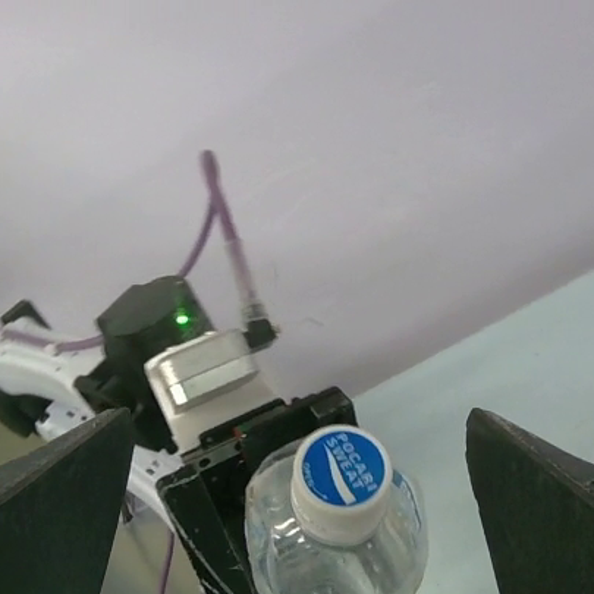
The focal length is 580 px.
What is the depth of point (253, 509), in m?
0.218
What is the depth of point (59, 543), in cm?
10.5
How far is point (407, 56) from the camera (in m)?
0.710
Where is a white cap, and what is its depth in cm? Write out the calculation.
Location: (343, 473)
Edge pixels: (330, 543), (351, 425)
Apparent size = sqrt((351 - 330)**2 + (543 - 425)**2) = 120 px
Actual size ~ 3.8 cm
Distance from the camera = focal length * actual size / apparent size = 580 * 3.8 / 120 = 18.4 cm
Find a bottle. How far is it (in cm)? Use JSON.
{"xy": [333, 517], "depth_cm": 17.4}
